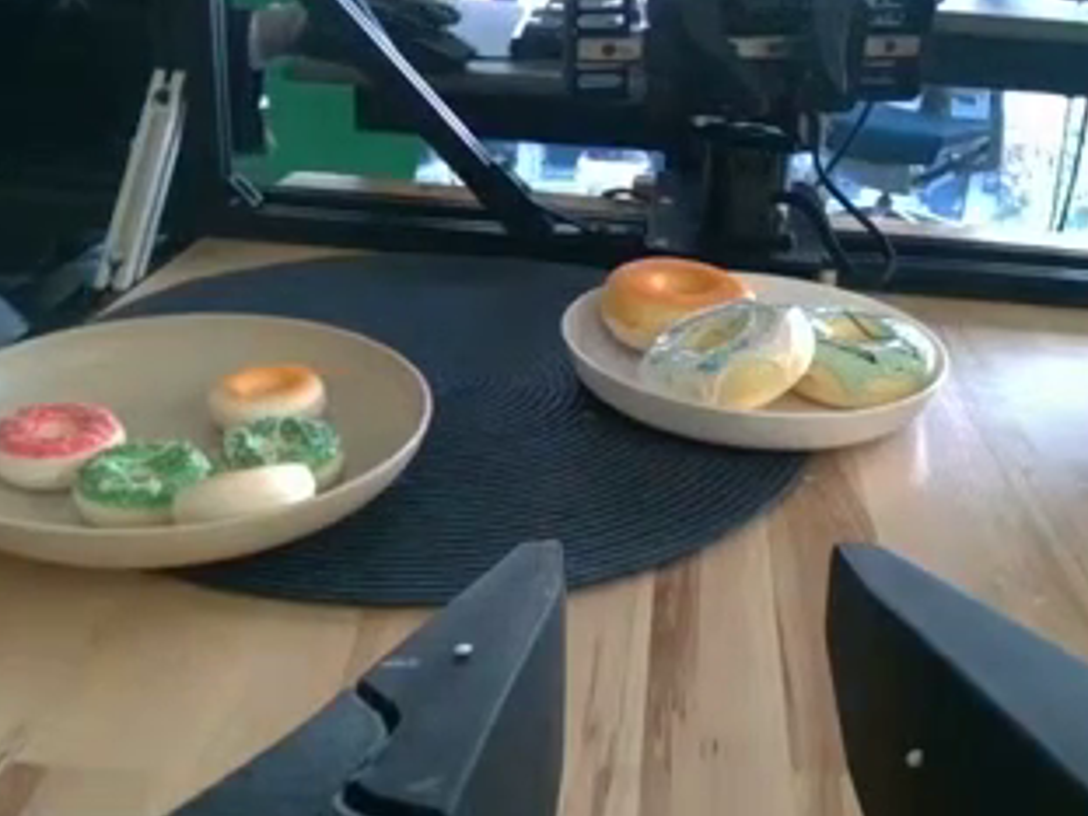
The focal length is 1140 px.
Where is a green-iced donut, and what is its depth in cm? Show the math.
Location: (288, 439)
Endpoints: (224, 433), (340, 459)
Size in the image = √((340 - 224)² + (459 - 433)²) = 119 px
True size ≈ 4.6 cm
Depth = focal length · true size / size in the image = 1140 · 4.6 / 119 = 44.1 cm
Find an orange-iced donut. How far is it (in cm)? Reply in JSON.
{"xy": [662, 288], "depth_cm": 59.2}
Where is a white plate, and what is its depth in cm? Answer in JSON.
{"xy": [792, 425], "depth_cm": 49.9}
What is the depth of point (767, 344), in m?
0.51
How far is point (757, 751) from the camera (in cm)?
33.8
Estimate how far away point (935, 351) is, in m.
0.55
